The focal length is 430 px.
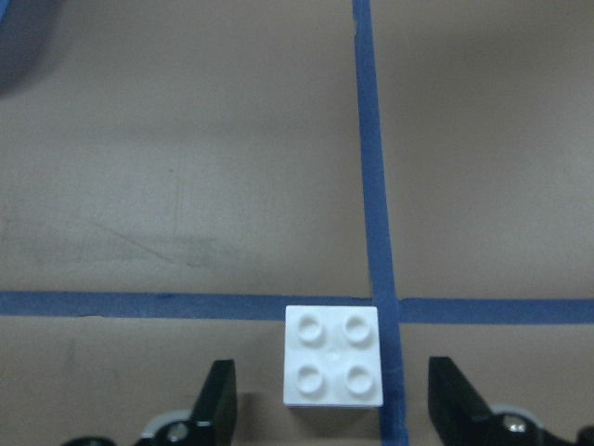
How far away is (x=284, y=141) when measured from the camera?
0.205 m

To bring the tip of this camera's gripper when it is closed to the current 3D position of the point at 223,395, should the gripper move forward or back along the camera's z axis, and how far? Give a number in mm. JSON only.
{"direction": "back", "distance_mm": 32}

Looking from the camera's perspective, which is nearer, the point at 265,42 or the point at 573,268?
the point at 573,268

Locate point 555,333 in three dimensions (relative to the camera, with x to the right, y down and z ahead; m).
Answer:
(0.098, 0.044, 0.166)

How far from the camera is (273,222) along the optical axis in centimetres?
18.6

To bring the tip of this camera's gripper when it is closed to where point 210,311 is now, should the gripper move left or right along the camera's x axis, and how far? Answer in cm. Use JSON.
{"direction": "left", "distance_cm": 4.7}

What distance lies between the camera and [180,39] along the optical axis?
234 mm

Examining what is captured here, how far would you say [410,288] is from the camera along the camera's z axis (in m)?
0.173

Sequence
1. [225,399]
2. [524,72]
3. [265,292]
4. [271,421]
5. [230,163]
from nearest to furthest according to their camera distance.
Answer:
[225,399]
[271,421]
[265,292]
[230,163]
[524,72]

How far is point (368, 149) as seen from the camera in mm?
203

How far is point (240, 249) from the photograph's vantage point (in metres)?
0.181

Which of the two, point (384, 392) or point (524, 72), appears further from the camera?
point (524, 72)

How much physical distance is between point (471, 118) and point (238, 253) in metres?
0.131

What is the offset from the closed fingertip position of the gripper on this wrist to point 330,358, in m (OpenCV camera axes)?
(-0.002, -0.015, -0.018)

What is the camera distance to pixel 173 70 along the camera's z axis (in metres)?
0.225

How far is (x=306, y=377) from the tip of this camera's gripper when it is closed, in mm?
25

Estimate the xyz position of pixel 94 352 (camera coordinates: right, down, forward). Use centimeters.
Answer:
(-7.9, 5.0, 16.2)

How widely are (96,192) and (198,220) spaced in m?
0.049

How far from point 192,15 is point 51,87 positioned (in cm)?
8.5

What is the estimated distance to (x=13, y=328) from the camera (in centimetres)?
16.6

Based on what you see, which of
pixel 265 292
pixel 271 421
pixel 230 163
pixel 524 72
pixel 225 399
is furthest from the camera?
pixel 524 72

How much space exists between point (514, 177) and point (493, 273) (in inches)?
1.95

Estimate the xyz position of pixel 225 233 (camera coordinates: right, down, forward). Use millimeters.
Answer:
(-33, 6, 184)

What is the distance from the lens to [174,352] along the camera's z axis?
16.2 centimetres
